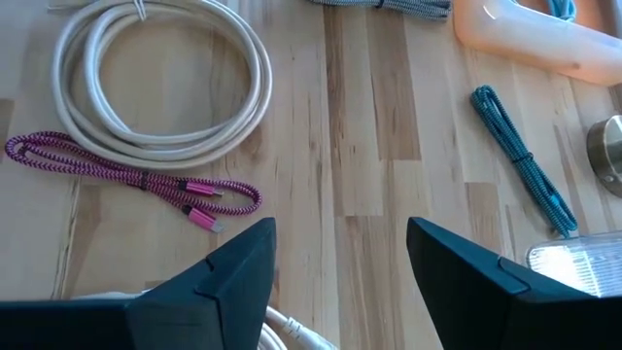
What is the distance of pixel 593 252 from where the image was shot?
0.325m

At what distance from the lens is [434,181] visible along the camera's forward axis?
29.2cm

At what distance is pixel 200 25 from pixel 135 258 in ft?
0.632

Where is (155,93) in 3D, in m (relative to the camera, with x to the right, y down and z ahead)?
(-0.125, -0.064, 0.240)

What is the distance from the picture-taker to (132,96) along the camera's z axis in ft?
0.772

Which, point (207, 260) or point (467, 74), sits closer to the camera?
point (207, 260)

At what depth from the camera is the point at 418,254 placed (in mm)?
96

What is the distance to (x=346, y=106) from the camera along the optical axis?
28.5 centimetres

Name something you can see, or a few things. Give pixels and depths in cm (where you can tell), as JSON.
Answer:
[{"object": "white coil", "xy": [166, 83], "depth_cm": 24.5}, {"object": "pink cable", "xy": [136, 177]}, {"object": "teal cable", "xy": [521, 155]}]

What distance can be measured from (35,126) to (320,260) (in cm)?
22.2

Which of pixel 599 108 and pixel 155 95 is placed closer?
pixel 155 95

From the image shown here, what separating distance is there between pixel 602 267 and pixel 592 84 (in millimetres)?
230

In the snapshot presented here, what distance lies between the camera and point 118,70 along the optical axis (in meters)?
0.237

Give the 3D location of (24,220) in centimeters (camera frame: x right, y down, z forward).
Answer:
(-18.8, 2.8, 19.8)

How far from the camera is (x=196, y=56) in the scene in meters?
0.257

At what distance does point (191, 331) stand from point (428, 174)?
0.897 ft

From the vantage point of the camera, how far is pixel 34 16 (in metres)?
0.230

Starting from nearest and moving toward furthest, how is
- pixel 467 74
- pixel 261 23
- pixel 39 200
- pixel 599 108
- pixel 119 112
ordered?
pixel 39 200 → pixel 119 112 → pixel 261 23 → pixel 467 74 → pixel 599 108
